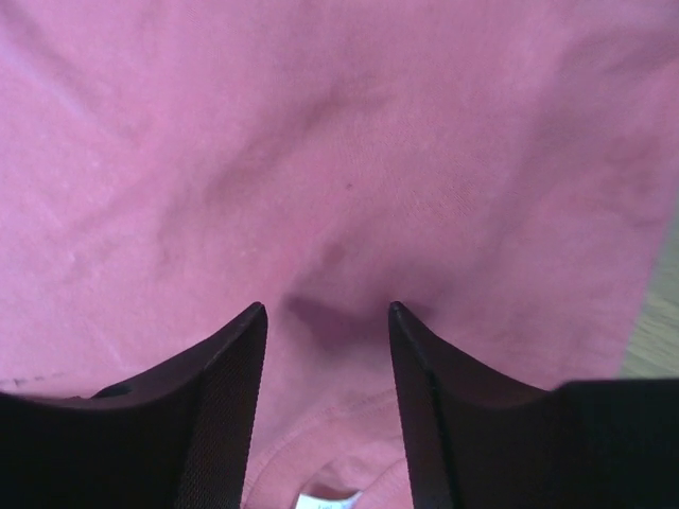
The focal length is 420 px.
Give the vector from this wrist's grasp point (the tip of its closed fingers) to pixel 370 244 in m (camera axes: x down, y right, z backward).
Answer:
(-0.024, 0.017, -0.013)

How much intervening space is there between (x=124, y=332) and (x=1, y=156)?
0.098 metres

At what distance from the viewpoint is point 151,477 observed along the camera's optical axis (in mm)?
62

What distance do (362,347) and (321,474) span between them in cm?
8.1

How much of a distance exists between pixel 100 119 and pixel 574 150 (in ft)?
0.594

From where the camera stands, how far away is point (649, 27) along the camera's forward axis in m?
0.120

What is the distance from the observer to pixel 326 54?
0.143 metres

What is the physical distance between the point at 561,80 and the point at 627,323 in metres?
0.090

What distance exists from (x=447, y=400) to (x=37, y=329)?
0.238m

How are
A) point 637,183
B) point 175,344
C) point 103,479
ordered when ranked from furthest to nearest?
1. point 175,344
2. point 637,183
3. point 103,479

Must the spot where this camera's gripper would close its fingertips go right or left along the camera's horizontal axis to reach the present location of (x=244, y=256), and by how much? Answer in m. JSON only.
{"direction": "left", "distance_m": 0.036}

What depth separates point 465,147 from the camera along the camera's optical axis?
0.467ft

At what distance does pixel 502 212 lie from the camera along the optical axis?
0.147m

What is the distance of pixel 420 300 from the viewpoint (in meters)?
0.165

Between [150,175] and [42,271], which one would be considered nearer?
[150,175]

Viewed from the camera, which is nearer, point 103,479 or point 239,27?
point 103,479

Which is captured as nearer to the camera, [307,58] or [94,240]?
[307,58]

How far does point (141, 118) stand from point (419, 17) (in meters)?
0.113

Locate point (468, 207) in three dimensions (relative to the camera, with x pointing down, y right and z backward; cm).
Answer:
(-1.8, 4.5, -14.9)

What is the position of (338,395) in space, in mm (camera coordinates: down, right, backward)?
(63, -2, -191)

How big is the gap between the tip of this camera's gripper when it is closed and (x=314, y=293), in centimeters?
2.7

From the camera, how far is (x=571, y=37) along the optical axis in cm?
12.5

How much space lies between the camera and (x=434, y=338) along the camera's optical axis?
107 millimetres

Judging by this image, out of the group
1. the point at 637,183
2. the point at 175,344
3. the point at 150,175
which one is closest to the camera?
the point at 637,183

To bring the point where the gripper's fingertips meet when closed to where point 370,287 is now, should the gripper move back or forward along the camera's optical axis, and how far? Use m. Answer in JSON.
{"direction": "forward", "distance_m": 0.020}

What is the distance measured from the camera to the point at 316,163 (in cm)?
15.6

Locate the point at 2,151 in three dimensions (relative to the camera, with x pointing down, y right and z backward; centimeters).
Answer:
(-4.8, -15.5, -18.7)
